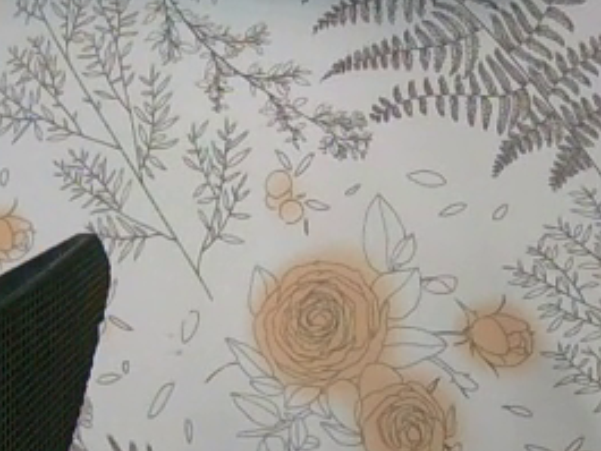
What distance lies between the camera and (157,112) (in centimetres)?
31.6

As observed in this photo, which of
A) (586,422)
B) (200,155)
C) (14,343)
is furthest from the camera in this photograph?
(200,155)

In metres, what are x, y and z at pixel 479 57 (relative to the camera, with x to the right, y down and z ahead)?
(0.060, -0.056, 0.292)

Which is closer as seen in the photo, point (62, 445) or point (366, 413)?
point (62, 445)

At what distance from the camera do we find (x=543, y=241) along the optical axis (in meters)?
0.28

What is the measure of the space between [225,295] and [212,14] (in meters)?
0.10

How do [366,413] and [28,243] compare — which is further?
[28,243]

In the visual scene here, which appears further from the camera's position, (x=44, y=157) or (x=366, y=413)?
(x=44, y=157)

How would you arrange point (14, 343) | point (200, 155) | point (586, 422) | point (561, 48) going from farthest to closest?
1. point (200, 155)
2. point (561, 48)
3. point (586, 422)
4. point (14, 343)

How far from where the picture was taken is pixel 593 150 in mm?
277

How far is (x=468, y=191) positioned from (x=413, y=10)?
6.7cm

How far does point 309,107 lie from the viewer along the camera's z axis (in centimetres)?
30.2

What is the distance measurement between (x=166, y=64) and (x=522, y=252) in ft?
0.46

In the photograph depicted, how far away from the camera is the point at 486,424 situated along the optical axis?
0.27 m

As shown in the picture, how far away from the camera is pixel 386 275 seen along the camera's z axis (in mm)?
286

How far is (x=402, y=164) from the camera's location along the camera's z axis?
0.29 m

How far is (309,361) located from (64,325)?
16.0 centimetres

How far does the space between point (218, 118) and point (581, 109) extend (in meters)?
0.12

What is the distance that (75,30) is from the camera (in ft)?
1.08

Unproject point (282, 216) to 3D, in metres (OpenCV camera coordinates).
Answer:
(-0.006, -0.003, 0.297)

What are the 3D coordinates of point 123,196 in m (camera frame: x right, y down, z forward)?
(-0.060, -0.011, 0.312)

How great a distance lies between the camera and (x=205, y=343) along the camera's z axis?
295 millimetres

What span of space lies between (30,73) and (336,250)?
134mm
